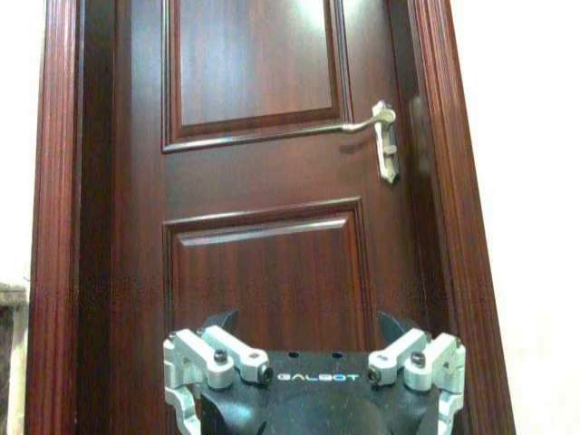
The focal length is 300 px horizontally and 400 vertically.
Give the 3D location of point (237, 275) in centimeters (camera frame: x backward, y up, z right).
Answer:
(-65.6, -9.2, -12.5)

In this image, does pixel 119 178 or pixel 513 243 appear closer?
pixel 513 243

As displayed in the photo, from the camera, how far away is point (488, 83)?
0.58m

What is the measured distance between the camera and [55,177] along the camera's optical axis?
1.828 ft

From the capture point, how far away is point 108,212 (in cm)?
64.2

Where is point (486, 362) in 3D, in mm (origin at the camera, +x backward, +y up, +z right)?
(-508, -185, 332)

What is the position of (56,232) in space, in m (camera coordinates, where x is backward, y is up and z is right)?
(-0.544, -0.019, -0.439)

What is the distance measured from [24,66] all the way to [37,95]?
58 mm

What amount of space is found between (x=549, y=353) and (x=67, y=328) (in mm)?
850

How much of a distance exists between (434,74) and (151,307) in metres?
0.69

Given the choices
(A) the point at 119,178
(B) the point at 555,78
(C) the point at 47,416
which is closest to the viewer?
(C) the point at 47,416

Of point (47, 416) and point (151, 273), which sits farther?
point (151, 273)

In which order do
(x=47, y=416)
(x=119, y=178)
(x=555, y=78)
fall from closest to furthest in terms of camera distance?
(x=47, y=416) → (x=555, y=78) → (x=119, y=178)

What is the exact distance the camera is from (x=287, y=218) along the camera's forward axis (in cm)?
66.8

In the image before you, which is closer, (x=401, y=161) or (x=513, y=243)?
(x=513, y=243)

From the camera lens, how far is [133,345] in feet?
2.07

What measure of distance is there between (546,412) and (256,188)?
625 mm

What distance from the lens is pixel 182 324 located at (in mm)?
642

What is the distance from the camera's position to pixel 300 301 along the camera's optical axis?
646mm

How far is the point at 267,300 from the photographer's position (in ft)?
2.13

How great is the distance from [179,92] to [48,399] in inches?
20.56

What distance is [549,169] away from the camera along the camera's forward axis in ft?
1.81

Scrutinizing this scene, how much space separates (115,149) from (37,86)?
175 mm
